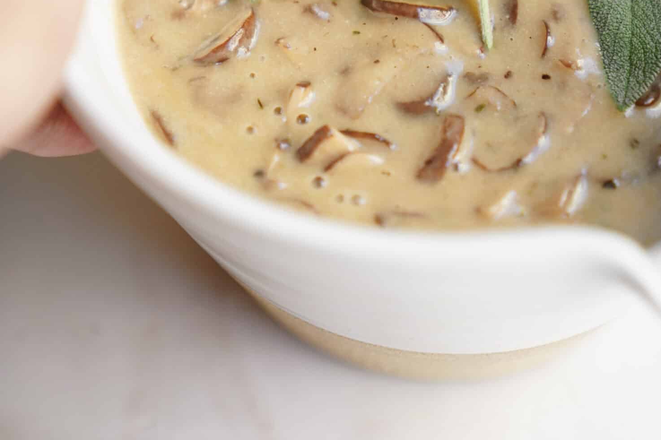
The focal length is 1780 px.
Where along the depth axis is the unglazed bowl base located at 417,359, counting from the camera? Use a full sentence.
Looking through the camera, the unglazed bowl base located at 417,359 is about 31.2 centimetres away.

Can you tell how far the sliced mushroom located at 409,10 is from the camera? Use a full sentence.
The sliced mushroom located at 409,10 is at a depth of 33.0 centimetres.

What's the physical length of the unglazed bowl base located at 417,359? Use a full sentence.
Physically, the unglazed bowl base located at 417,359 is about 6.1 centimetres in length.

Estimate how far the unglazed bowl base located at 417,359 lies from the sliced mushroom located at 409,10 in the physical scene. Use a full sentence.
The direct distance between the sliced mushroom located at 409,10 and the unglazed bowl base located at 417,359 works out to 6.5 centimetres.

